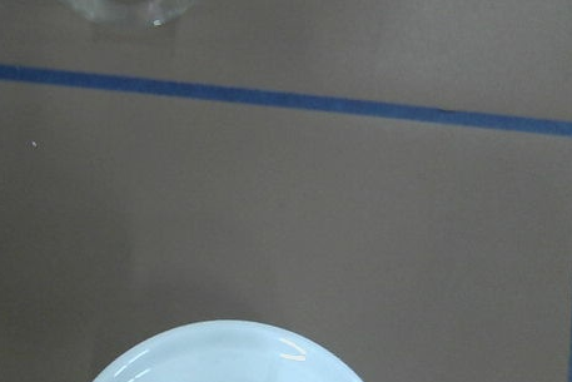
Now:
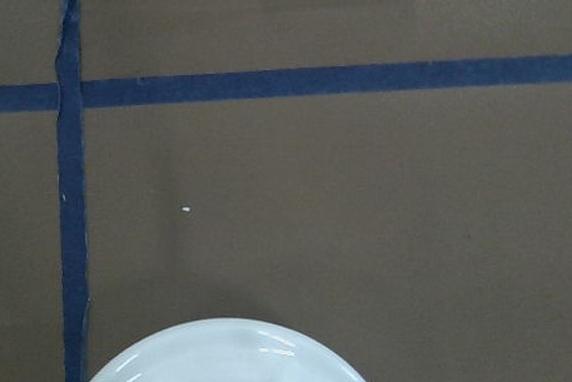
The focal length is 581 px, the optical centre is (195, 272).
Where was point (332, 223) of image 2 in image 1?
[114, 162]
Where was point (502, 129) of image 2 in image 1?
[213, 124]
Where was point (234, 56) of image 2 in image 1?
[73, 62]
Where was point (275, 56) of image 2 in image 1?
[96, 66]
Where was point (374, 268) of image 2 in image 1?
[134, 190]
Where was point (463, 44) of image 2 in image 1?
[199, 74]
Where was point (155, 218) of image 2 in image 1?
[16, 146]
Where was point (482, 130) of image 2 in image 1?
[203, 123]
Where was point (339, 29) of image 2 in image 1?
[133, 56]
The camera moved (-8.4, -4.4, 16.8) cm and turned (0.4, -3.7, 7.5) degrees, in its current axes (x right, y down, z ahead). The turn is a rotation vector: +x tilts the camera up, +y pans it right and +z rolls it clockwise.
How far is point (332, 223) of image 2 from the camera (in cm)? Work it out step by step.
In image 1: (114, 162)
Lens distortion: small
Without the rotation = (114, 162) rotated by (-0.4, 3.7, -7.5) degrees = (139, 176)
Shift in x = 139 - 332 = -193 px
Pixels from centre = 139 - 195 = -56 px
Depth = (focal length · move right - pixels from centre · move ahead) / shift = (581 · (-8.4) - (-56) · 16.8) / (-193) = (-4880.4 - (-940.8)) / (-193) = -3939.6 / (-193) = 20.4 cm
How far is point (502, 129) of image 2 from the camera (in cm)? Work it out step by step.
In image 1: (213, 124)
Lens distortion: small
Without the rotation = (213, 124) rotated by (-0.4, 3.7, -7.5) degrees = (231, 124)
Shift in x = 231 - 502 = -271 px
Pixels from centre = 231 - 195 = 36 px
Depth = (focal length · move right - pixels from centre · move ahead) / shift = (581 · (-8.4) - 36 · 16.8) / (-271) = (-4880.4 - 604.8) / (-271) = -5485.2 / (-271) = 20.2 cm
